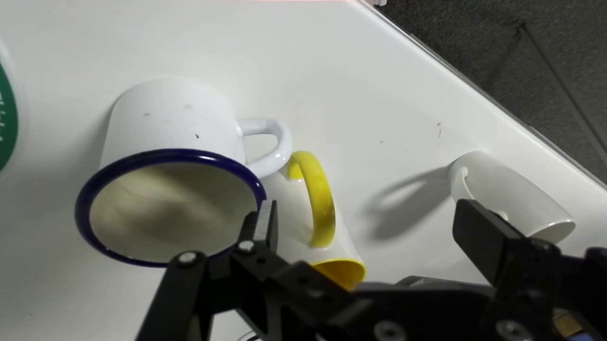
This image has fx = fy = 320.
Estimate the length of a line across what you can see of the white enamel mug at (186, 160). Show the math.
Actual size ≈ 11.1 cm
Opposite edges: (135, 263), (220, 94)
Size in the image = √((220 - 135)² + (263 - 94)²) = 189 px
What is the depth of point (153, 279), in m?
0.342
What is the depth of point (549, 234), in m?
0.293
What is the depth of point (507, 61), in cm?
146.3
